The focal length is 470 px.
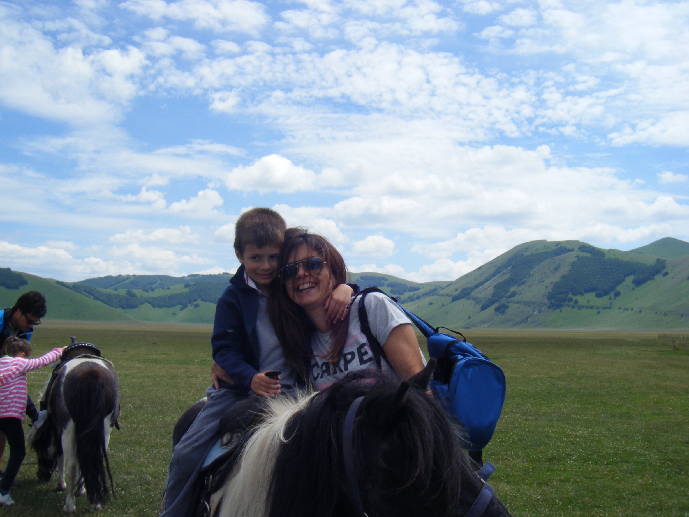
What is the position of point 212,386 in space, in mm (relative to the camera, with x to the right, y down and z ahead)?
(-903, 879, 3193)

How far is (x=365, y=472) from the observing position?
153 cm

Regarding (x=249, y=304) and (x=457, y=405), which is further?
(x=249, y=304)

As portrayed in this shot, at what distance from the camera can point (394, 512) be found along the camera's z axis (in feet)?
4.87

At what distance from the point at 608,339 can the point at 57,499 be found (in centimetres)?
7296

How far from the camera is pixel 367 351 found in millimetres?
2506

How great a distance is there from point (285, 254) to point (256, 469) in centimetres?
135

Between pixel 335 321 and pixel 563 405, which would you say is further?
pixel 563 405

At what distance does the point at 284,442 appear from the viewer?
1770 mm

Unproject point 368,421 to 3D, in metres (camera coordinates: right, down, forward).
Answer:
(0.08, 0.55, 1.56)

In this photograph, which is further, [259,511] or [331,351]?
[331,351]

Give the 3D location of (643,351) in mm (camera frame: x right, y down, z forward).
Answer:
(25897, 8006, 40281)

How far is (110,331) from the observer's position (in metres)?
79.7

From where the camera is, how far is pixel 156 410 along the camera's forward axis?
45.1 ft

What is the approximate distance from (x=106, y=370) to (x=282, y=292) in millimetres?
5093

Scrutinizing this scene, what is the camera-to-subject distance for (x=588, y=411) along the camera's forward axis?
1441 cm

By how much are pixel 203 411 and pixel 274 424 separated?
3.50 feet

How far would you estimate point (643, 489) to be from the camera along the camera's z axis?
7676mm

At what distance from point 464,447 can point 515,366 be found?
92.2 ft

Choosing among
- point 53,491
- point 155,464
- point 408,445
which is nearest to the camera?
point 408,445

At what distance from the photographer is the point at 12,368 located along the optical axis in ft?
20.3

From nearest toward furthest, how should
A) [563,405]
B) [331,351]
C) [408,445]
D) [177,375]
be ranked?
[408,445] < [331,351] < [563,405] < [177,375]

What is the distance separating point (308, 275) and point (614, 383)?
22148 millimetres
